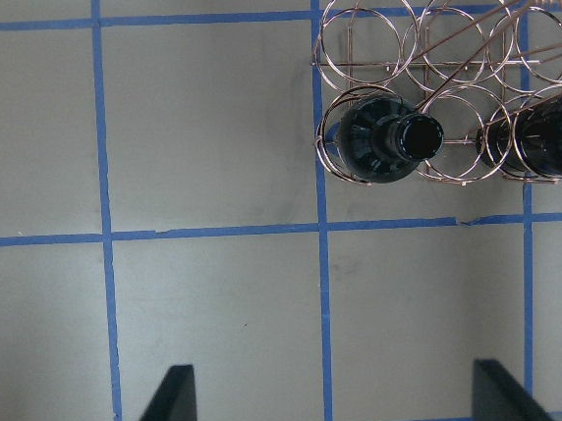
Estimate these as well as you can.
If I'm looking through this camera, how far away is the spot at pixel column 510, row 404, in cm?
11.8 cm
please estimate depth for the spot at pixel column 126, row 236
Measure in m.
0.523 m
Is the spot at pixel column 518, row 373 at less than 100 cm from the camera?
Yes
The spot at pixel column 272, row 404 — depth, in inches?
21.1 in
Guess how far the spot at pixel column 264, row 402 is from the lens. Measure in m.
0.535 m
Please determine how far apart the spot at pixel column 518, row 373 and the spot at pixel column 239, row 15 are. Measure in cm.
52.5 cm
